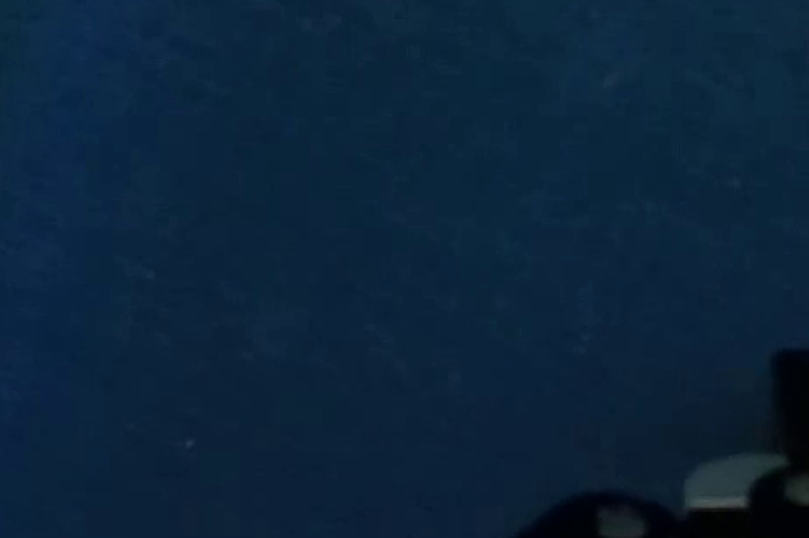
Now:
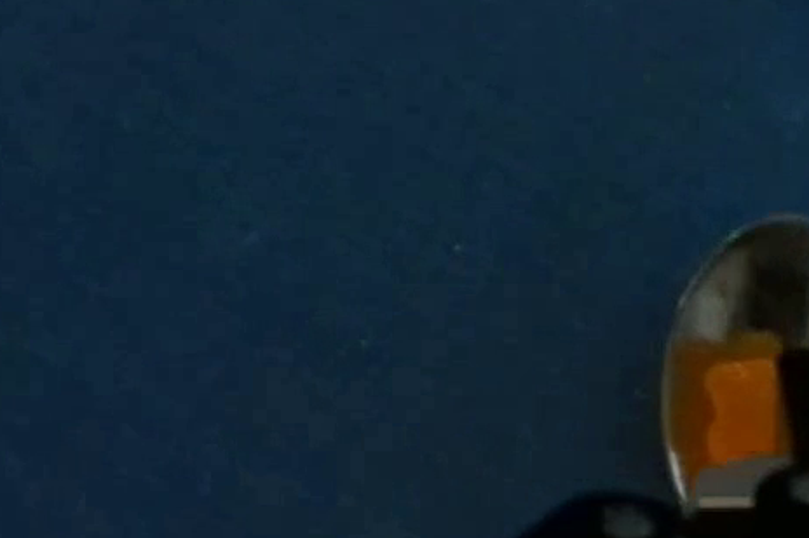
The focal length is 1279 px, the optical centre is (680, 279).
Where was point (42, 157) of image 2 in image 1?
[388, 18]
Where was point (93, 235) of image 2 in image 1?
[446, 95]
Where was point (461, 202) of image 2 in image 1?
out of view
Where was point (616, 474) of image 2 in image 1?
out of view
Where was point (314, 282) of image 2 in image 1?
[679, 124]
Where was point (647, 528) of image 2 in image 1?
on the gripper
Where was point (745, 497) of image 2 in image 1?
on the gripper
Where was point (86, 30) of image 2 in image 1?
out of view
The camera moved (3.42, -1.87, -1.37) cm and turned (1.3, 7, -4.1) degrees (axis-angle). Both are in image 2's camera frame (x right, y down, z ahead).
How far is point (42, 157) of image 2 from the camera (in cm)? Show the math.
In image 1: (388, 18)
Lens distortion: small
With the camera's turn undone = (388, 18) rotated by (-1.3, -7, 4.1) degrees = (239, 13)
Parallax in x = 239 - 42 = 197 px
Pixels from centre = 239 - 680 = -441 px
Depth = (focal length * move right - pixels from centre * move ahead) / parallax = (1279 * 3.42 - (-441) * (-1.37)) / 197 = (4374.18 - 604.17) / 197 = 3770.01 / 197 = 19.1 cm
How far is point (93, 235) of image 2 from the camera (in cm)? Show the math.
In image 1: (446, 95)
Lens distortion: small
With the camera's turn undone = (446, 95) rotated by (-1.3, -7, 4.1) degrees = (294, 97)
Parallax in x = 294 - 93 = 201 px
Pixels from centre = 294 - 680 = -386 px
Depth = (focal length * move right - pixels from centre * move ahead) / parallax = (1279 * 3.42 - (-386) * (-1.37)) / 201 = (4374.18 - 528.82) / 201 = 3845.36 / 201 = 19.1 cm
